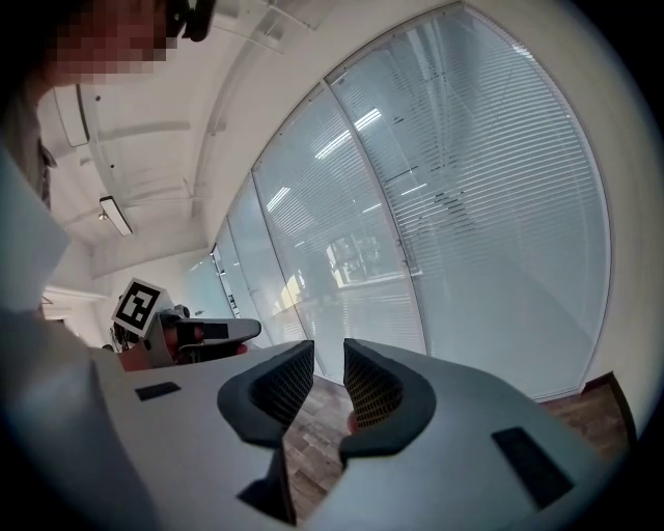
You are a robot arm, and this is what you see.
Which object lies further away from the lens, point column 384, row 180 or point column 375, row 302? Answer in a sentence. Of point column 384, row 180 and point column 375, row 302, the camera is farther from point column 375, row 302.
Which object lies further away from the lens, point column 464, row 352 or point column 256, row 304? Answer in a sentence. Of point column 464, row 352 and point column 256, row 304, the camera is farther from point column 256, row 304.
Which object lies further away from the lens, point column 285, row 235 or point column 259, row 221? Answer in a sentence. Of point column 285, row 235 and point column 259, row 221, the camera is farther from point column 259, row 221.
